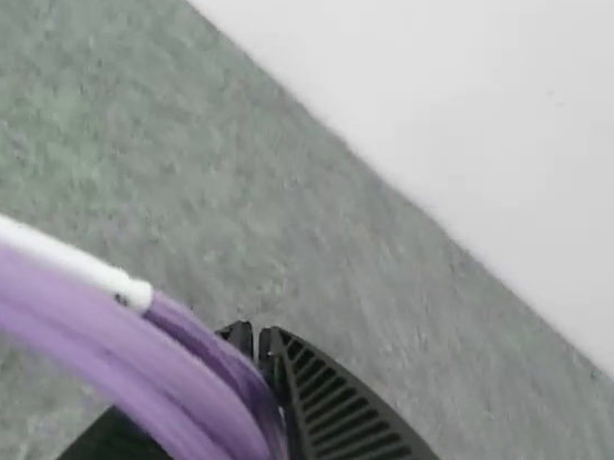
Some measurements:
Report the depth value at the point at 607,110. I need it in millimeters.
300
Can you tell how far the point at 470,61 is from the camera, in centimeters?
31.6
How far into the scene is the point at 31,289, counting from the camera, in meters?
0.066
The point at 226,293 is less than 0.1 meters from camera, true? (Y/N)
N.
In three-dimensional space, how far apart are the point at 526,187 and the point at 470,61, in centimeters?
10.2
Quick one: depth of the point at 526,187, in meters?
0.359
